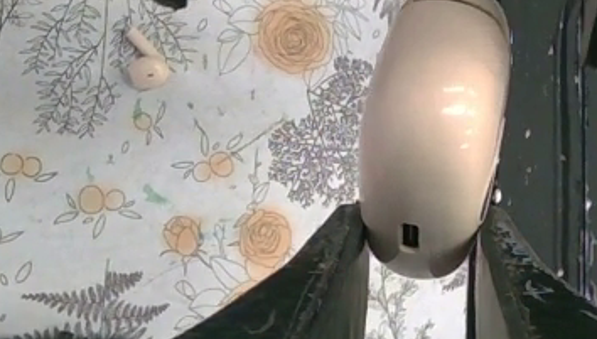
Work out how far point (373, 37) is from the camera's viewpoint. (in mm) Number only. 401
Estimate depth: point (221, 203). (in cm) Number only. 37.1
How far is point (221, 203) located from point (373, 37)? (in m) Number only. 0.122
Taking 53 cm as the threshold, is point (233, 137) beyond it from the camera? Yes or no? no
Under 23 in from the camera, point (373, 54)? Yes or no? yes
